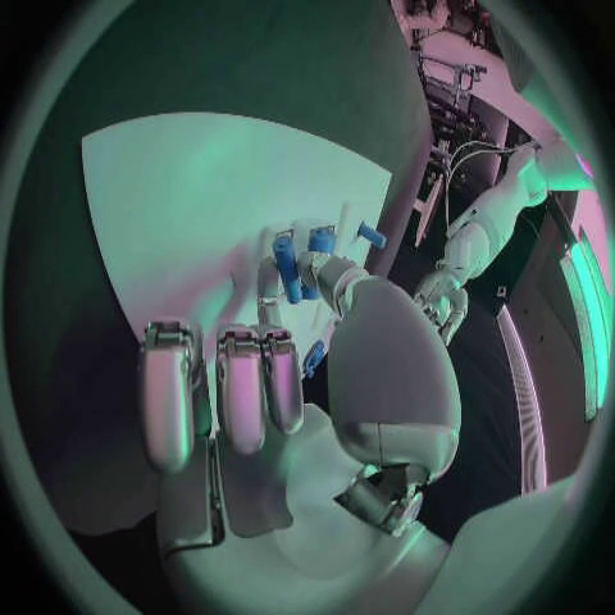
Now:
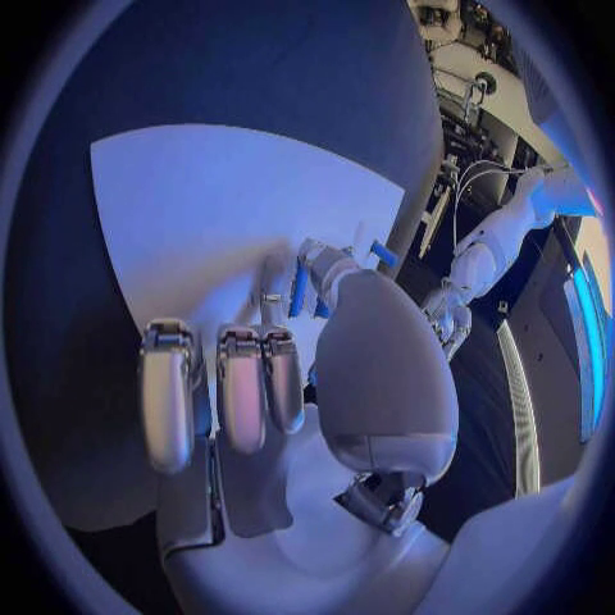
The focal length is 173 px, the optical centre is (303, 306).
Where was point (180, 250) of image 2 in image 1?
[167, 233]
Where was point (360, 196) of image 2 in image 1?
[344, 179]
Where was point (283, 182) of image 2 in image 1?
[263, 166]
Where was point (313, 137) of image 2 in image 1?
[290, 122]
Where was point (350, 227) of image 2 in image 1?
[336, 210]
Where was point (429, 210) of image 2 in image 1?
[422, 198]
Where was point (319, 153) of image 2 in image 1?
[298, 137]
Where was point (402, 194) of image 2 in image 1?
[390, 177]
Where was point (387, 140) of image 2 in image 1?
[369, 123]
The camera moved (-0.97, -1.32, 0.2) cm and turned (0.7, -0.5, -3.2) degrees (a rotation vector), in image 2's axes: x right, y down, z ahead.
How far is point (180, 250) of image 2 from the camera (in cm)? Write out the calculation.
In image 1: (167, 233)
Lens distortion: too large to triangulate
Depth ≈ 7.9 cm
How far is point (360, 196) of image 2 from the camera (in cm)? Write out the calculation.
In image 1: (344, 179)
Lens distortion: too large to triangulate
Depth ≈ 18.0 cm
